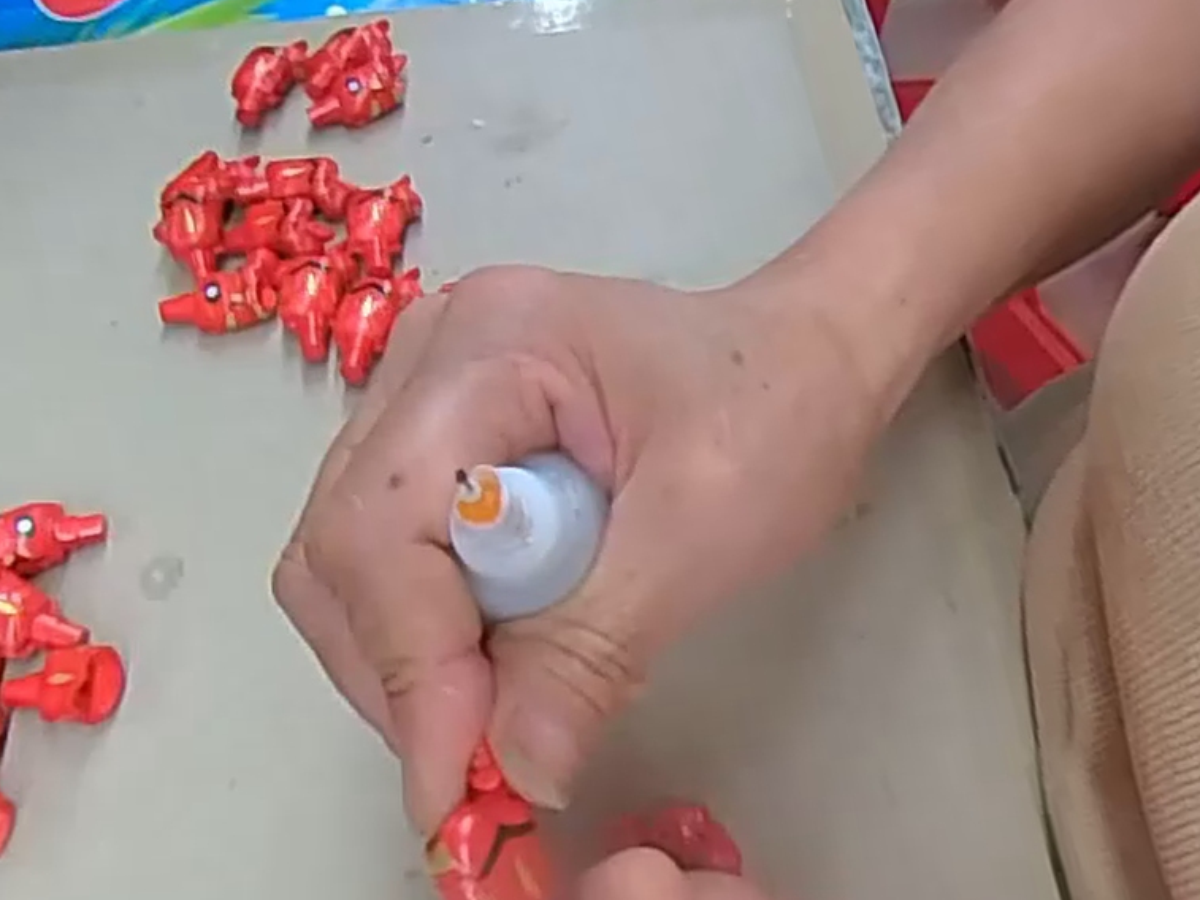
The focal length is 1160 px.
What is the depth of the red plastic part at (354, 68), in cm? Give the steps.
Opposite edges: (354, 26), (354, 129)
Physical span ≈ 3.4 cm
Span in the image = 129 - 26 = 103 px
Distance from the camera = focal length · physical span / span in the image = 1160 · 3.4 / 103 = 38.3 cm
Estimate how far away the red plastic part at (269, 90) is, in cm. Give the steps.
Opposite edges: (305, 41), (237, 123)
Physical span ≈ 3.5 cm
Span in the image = √((305 - 237)² + (123 - 41)²) = 107 px
Distance from the camera = focal length · physical span / span in the image = 1160 · 3.5 / 107 = 37.9 cm
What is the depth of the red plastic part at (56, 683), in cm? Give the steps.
Opposite edges: (3, 684), (126, 683)
Physical span ≈ 2.8 cm
Span in the image = √((126 - 3)² + (684 - 683)²) = 123 px
Distance from the camera = focal length · physical span / span in the image = 1160 · 2.8 / 123 = 26.4 cm
